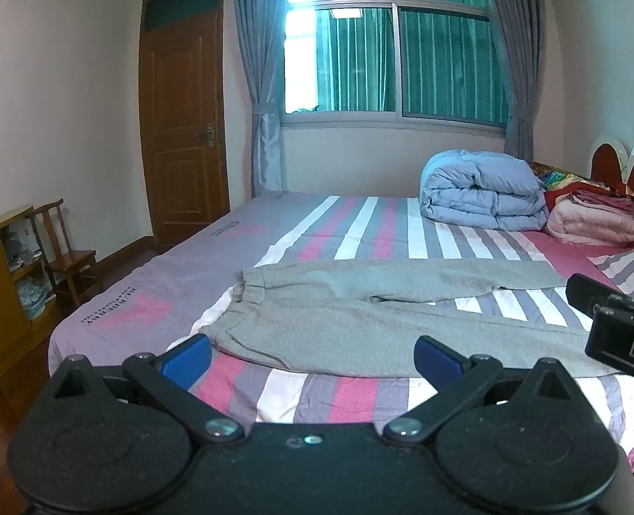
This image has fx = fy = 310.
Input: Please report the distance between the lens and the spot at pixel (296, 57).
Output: Approximately 192.0cm.
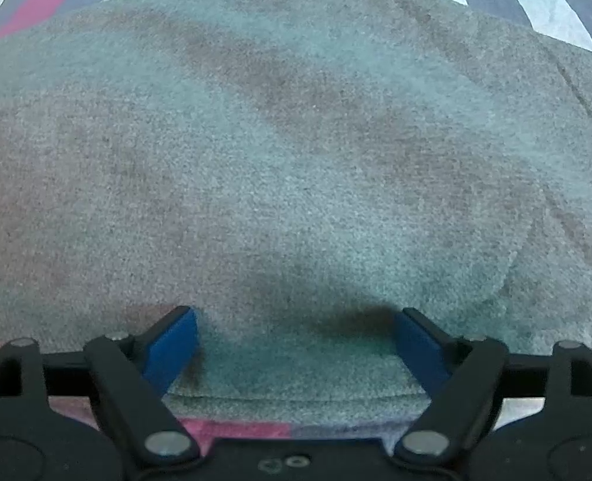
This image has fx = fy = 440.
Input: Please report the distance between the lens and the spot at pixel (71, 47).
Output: Approximately 22.7cm.
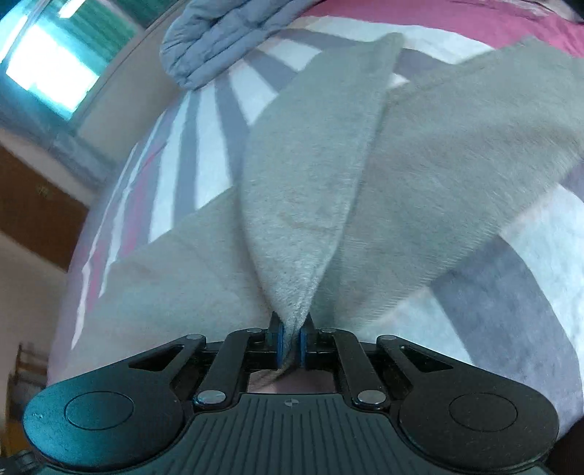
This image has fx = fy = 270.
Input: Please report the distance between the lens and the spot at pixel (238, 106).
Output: Approximately 44.2cm.
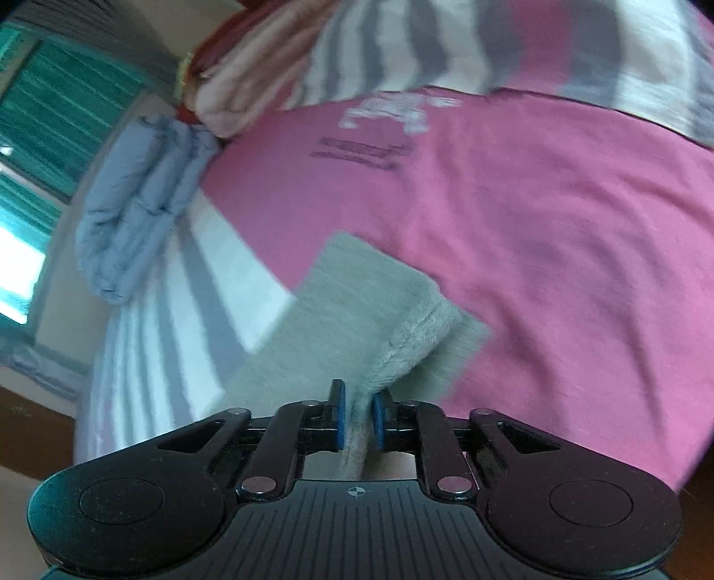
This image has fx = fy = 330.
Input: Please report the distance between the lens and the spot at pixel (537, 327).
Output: Approximately 14.4cm.
